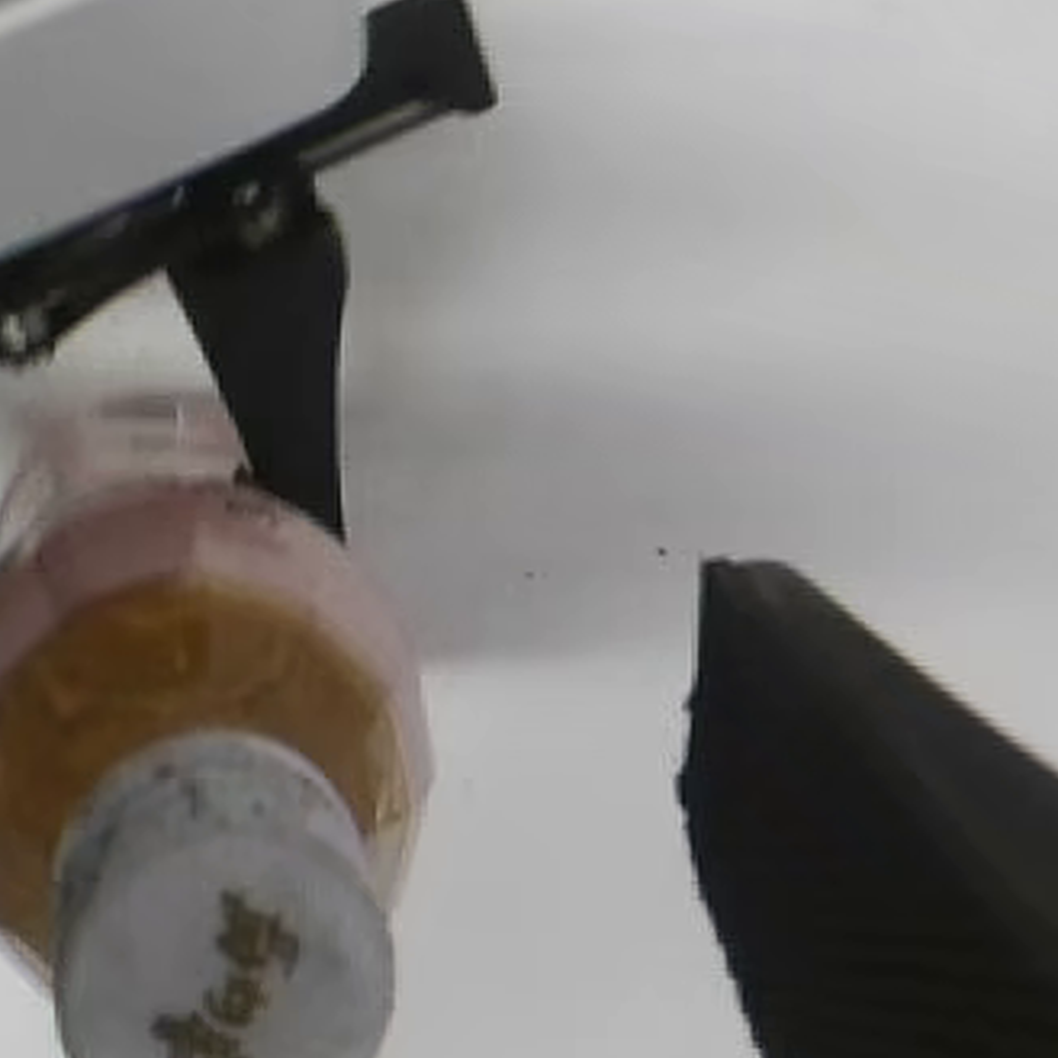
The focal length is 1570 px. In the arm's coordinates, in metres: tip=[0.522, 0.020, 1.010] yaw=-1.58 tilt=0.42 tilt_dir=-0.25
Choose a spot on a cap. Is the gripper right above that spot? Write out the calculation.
Cap: at (223, 985)
Going straight down, the gripper lands at: (228, 571)
Gap right in the image ≈ -0.005 m
Gap up in the image ≈ -0.028 m
Image right, in the arm's axes = (cos(yaw), sin(yaw)) = (cos(-1.58), sin(-1.58)) = (-0.009, -1.000)
Image up, in the arm's axes = (-sin(yaw), cos(yaw)) = (1.000, -0.009)
Move = gap right * image right + gap up * image up = -0.005 * (-0.009, -1.000) + (-0.028) * (1.000, -0.009) = (-0.028, 0.005) m
Target = tip + move = (0.522, 0.020) + (-0.028, 0.005) = (0.494, 0.025) m
Length of the move = sqrt((-0.028)^2 + 0.005^2) = 0.028 m
Lined up (within 0.02 m)? 0.028 >= 0.02, so no
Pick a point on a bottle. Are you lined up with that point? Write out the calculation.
Bottle: at (172, 673)
Going straight down, the gripper lands at: (228, 571)
Gap right in the image ≈ -0.007 m
Gap up in the image ≈ -0.010 m
Image right, in the arm's axes = (cos(yaw), sin(yaw)) = (cos(-1.58), sin(-1.58)) = (-0.009, -1.000)
Image up, in the arm's axes = (-sin(yaw), cos(yaw)) = (1.000, -0.009)
Move = gap right * image right + gap up * image up = -0.007 * (-0.009, -1.000) + (-0.010) * (1.000, -0.009) = (-0.010, 0.007) m
Target = tip + move = (0.522, 0.020) + (-0.010, 0.007) = (0.512, 0.027) m
Length of the move = sqrt((-0.010)^2 + 0.007^2) = 0.012 m
Lined up (within 0.02 m)? 0.012 < 0.02, so yes
